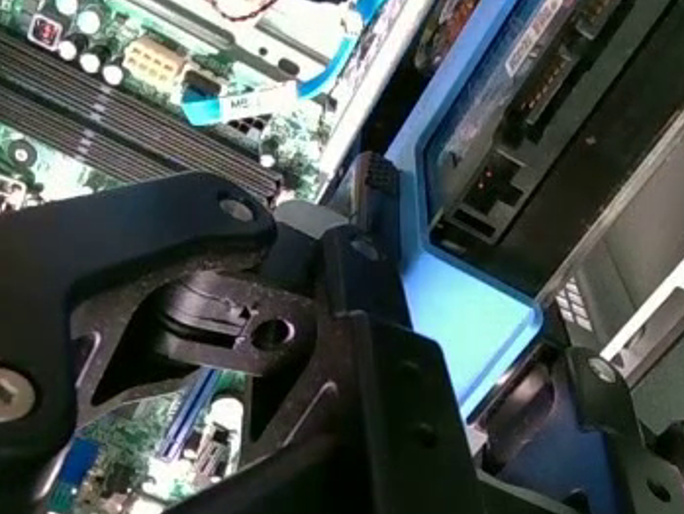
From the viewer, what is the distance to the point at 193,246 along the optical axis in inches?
3.91

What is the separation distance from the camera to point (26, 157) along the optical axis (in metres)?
0.331

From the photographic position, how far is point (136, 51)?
0.297 metres

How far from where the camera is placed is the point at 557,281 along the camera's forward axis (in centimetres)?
13.9

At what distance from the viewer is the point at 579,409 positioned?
0.367ft

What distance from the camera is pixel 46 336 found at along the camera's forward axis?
75 mm

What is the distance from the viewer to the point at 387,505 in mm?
71

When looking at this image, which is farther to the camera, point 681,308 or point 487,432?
point 681,308

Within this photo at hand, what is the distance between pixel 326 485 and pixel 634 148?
8.1cm

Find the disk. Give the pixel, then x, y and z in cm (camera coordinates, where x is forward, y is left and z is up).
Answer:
[575, 18], at (12.0, -3.7, 3.7)

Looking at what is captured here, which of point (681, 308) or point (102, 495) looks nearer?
point (681, 308)

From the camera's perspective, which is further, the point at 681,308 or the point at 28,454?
the point at 681,308

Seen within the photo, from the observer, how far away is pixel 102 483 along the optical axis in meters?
0.409

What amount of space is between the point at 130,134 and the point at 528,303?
0.733 ft

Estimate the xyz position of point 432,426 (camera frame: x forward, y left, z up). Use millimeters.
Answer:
(84, -10, -19)

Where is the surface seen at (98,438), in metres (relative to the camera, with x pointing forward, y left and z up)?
(0.408, 0.126, -0.095)

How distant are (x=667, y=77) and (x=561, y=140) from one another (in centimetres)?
1.9
